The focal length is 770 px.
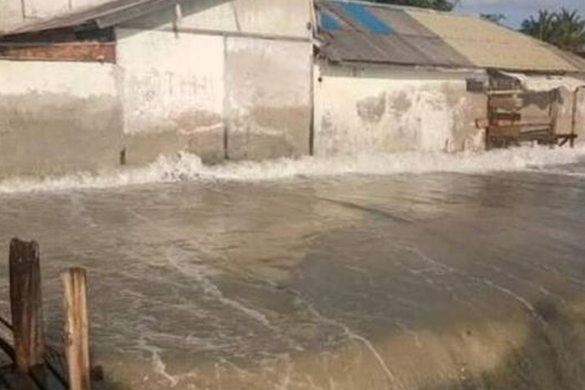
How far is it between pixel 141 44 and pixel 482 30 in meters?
13.9

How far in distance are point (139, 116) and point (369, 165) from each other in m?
6.31

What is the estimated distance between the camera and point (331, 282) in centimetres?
849

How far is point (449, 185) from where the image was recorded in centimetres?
1675

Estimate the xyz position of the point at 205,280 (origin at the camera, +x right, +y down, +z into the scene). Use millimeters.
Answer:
(-943, 927, 8419)

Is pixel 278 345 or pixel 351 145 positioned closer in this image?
pixel 278 345

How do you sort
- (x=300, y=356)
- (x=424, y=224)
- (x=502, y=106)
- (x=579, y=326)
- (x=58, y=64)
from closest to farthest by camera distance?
(x=300, y=356), (x=579, y=326), (x=424, y=224), (x=58, y=64), (x=502, y=106)

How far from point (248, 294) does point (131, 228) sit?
3.80 m

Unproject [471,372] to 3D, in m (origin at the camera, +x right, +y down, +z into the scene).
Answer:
(1.56, 1.55, 6.63)

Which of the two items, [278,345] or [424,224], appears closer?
[278,345]

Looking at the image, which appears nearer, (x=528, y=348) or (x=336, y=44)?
(x=528, y=348)

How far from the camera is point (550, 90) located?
24597 millimetres

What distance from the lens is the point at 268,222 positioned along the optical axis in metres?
11.8

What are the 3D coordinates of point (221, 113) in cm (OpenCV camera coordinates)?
(-158, -182, 1724)

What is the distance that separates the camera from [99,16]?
1477cm

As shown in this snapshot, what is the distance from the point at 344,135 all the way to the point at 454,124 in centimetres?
420

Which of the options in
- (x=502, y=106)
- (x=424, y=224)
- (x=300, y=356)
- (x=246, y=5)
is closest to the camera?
(x=300, y=356)

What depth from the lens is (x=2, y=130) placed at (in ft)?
46.4

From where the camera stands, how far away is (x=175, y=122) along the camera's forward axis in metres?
16.5

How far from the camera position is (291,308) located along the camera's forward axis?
7.47 m

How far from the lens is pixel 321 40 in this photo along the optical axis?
18792 millimetres

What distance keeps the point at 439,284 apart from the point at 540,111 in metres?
17.7

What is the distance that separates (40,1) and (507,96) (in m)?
13.9
